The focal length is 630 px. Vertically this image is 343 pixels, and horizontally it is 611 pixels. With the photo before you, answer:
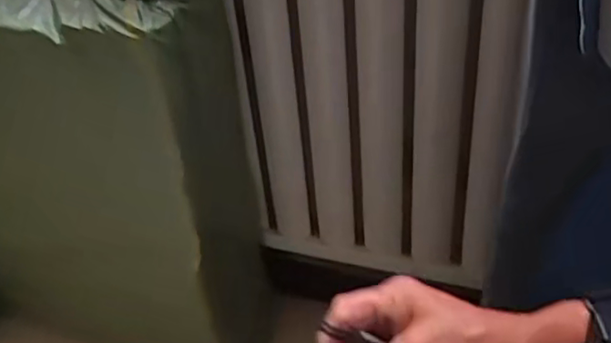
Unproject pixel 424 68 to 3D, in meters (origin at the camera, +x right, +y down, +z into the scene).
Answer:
(0.159, -0.137, 0.836)

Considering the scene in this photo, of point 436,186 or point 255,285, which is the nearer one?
point 436,186

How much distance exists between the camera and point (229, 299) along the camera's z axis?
1.107m

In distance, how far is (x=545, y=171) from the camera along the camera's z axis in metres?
0.550

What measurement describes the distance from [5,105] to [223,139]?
0.302m

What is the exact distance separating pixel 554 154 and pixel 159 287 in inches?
28.51

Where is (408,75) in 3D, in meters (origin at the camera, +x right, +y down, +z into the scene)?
(0.136, -0.128, 0.834)

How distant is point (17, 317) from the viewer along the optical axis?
118.0 centimetres

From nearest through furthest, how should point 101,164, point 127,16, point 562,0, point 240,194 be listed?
point 562,0 → point 127,16 → point 101,164 → point 240,194

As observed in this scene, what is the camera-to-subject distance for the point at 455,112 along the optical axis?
2.998 feet

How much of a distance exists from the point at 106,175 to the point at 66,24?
10.73 inches

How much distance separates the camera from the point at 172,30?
703 mm

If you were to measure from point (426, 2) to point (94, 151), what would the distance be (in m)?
0.498

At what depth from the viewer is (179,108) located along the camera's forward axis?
813 mm

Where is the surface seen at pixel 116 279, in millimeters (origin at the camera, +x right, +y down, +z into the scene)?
(-311, 177, 1061)

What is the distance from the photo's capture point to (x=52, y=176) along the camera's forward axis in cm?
95.2

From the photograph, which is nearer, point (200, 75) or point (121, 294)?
point (200, 75)

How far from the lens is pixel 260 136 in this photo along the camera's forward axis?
1.018m

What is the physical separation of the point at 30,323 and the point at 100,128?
1.722 feet

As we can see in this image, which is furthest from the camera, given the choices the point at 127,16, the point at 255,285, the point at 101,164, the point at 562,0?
the point at 255,285

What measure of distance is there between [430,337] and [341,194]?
64.3 cm

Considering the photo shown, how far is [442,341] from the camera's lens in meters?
0.425

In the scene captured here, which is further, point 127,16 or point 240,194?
point 240,194
